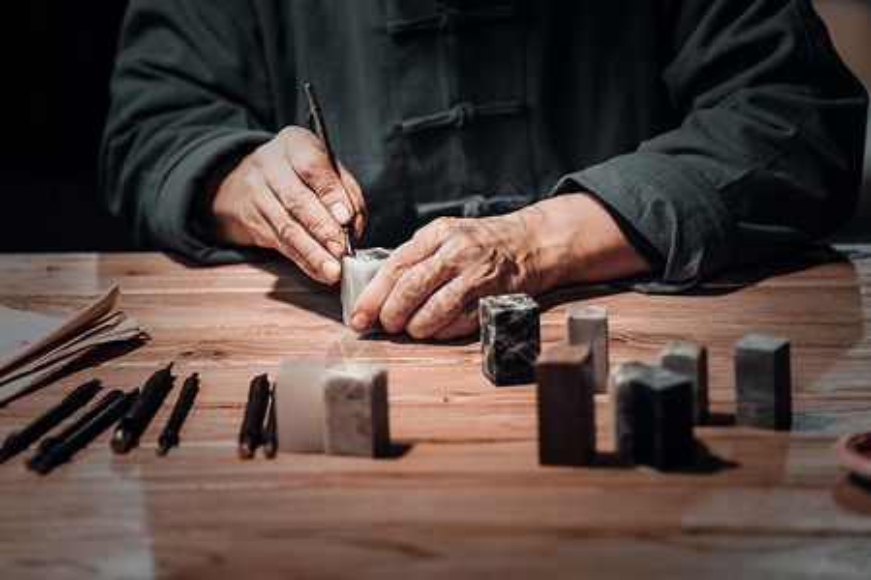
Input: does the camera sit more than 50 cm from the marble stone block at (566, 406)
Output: Yes.
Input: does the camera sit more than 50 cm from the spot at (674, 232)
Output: Yes.
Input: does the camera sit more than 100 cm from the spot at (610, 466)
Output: No.
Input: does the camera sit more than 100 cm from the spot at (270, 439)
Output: No.
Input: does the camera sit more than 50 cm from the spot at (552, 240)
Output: Yes.
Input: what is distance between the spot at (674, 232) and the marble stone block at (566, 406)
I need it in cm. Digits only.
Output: 32.3
